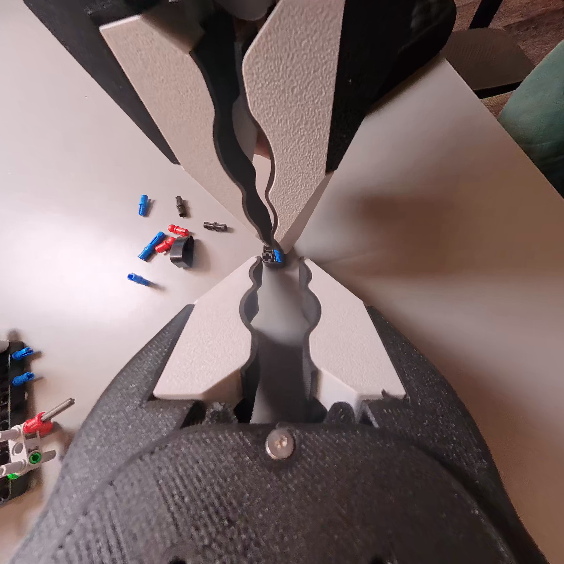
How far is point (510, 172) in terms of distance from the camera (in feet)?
0.53

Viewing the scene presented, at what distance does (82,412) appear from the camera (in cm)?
14.1

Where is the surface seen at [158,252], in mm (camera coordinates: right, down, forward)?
(-86, -21, 165)

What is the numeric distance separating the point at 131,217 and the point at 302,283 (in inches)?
5.69

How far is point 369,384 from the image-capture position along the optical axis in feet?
0.22

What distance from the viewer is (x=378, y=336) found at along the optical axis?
81 millimetres

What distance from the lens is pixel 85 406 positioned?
14.2cm

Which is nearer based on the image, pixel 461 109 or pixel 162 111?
pixel 162 111

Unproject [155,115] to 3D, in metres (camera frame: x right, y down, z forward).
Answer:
(-0.042, -0.055, 0.079)

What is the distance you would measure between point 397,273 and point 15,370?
0.25m

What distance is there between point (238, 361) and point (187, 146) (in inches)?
3.07

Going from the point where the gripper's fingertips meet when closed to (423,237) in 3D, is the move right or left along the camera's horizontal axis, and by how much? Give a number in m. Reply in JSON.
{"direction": "right", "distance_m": 0.093}

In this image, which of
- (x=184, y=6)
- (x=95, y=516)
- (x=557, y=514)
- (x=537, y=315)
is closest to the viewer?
(x=95, y=516)

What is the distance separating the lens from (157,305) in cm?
15.8

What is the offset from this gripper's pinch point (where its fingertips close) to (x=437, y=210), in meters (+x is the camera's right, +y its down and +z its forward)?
(0.105, -0.034, 0.007)

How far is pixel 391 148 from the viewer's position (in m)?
0.18

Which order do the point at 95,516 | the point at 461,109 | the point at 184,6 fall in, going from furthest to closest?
the point at 461,109
the point at 184,6
the point at 95,516

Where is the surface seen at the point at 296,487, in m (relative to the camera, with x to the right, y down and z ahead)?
(0.003, 0.038, 0.044)

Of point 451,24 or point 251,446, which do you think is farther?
point 451,24

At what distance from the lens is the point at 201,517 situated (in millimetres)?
41

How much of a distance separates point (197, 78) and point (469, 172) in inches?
7.29

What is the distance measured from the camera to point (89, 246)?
0.18 meters

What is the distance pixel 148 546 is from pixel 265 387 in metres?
0.10

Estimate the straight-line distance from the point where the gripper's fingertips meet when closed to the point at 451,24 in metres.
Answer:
0.24

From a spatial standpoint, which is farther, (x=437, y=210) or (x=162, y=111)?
(x=437, y=210)

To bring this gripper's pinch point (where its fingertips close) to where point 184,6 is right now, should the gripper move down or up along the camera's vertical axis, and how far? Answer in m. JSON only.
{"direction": "up", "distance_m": 0.062}

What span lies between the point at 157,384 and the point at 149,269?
12.2 cm
